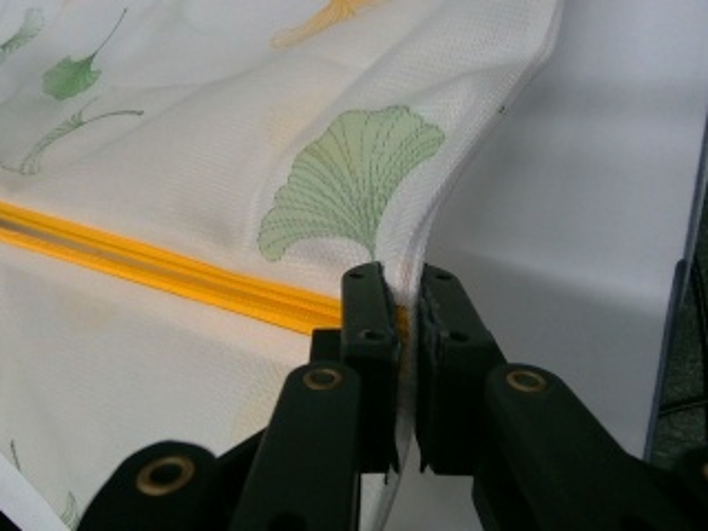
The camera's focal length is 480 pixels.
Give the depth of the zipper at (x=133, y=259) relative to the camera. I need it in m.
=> 0.172 m
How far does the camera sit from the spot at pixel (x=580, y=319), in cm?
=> 11.5 cm
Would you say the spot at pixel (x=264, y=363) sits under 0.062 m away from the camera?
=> nope
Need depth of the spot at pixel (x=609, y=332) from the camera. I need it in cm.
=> 11.2 cm
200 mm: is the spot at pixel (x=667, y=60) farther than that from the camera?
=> nope
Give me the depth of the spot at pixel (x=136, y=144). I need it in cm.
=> 19.1 cm
